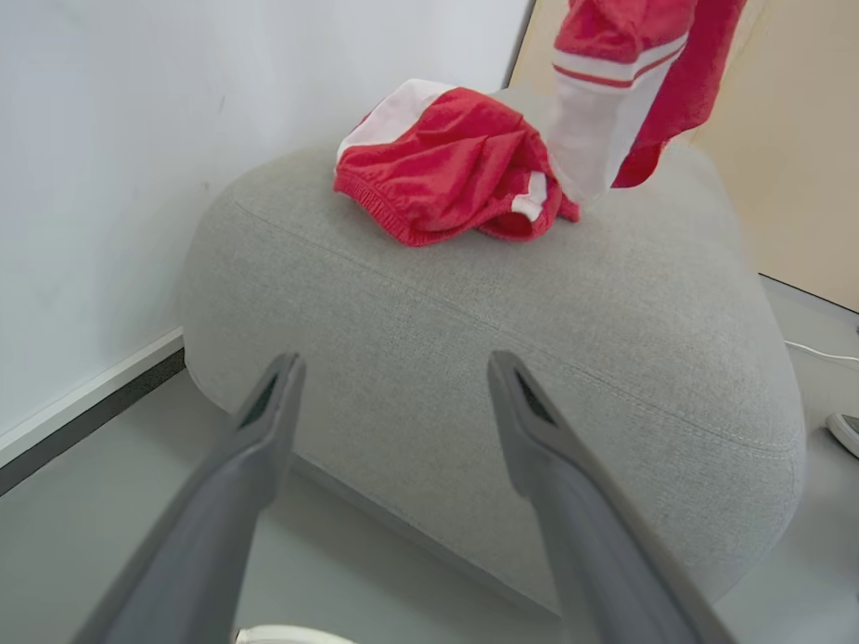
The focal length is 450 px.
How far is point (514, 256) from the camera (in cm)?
36.2
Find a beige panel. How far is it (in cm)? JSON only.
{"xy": [856, 134], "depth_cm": 103.6}
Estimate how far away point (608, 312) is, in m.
0.335
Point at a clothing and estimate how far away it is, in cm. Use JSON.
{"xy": [457, 161], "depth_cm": 37.0}
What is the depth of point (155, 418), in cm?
57.6
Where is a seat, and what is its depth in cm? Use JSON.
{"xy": [532, 301], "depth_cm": 33.6}
